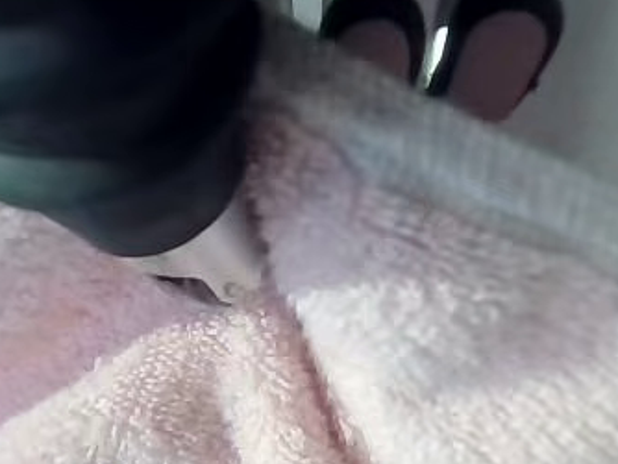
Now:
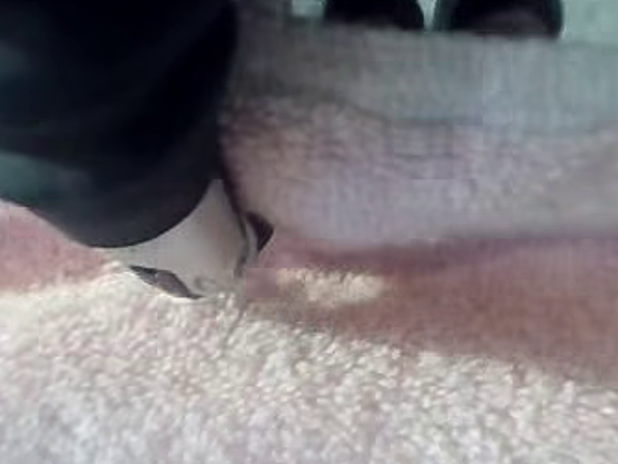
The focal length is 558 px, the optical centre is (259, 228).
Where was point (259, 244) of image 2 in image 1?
moved
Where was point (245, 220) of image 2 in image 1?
moved
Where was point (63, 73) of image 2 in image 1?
on the gripper
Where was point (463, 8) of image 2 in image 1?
on the gripper
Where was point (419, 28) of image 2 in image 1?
on the gripper
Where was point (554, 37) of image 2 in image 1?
on the gripper
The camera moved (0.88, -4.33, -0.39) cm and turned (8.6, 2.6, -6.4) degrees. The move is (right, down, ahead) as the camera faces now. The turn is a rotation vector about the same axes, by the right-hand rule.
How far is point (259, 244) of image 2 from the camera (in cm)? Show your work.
Match in image 1: it moved, so can't triangulate
Estimated depth ≈ 9.4 cm
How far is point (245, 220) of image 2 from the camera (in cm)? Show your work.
Match in image 1: it moved, so can't triangulate
Estimated depth ≈ 9.1 cm
